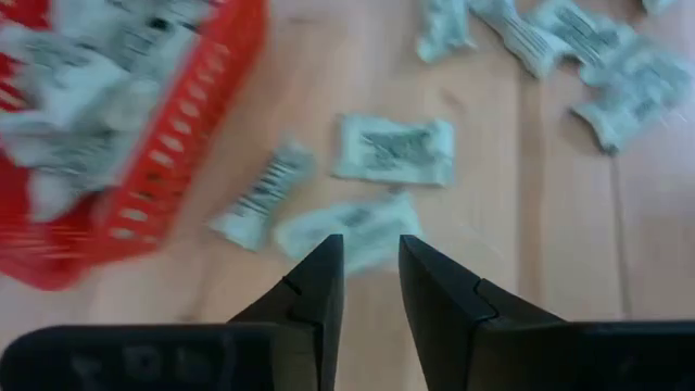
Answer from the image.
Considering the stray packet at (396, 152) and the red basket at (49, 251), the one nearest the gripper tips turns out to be the stray packet.
